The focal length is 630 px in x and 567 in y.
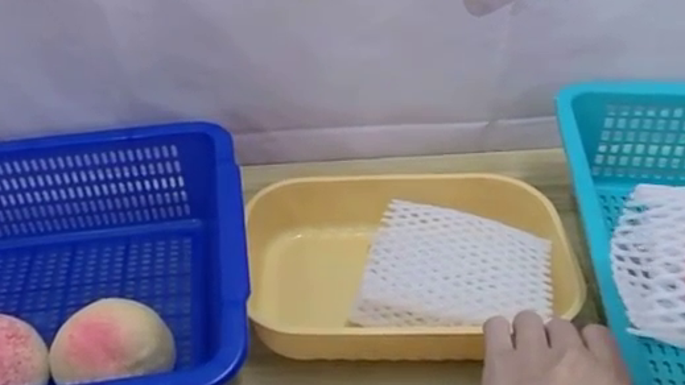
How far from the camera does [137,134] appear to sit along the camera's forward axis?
20.69 inches

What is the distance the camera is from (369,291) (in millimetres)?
470

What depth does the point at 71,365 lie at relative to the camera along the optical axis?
393 millimetres

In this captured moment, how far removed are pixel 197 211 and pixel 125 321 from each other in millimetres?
173

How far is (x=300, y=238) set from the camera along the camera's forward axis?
0.52 metres

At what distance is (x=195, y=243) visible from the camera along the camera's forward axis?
557 millimetres

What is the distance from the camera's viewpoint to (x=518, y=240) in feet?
1.60

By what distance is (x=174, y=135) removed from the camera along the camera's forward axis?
528 mm

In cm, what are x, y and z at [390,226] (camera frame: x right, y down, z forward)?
(3.6, 2.9, 49.4)

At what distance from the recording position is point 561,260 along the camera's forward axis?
47.0cm

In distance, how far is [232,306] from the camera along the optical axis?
0.39 metres

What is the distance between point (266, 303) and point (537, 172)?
0.32 metres

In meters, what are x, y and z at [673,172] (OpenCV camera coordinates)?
(0.295, -0.021, 0.597)

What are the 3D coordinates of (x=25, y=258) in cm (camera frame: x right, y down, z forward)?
(-28.2, 6.6, 54.5)
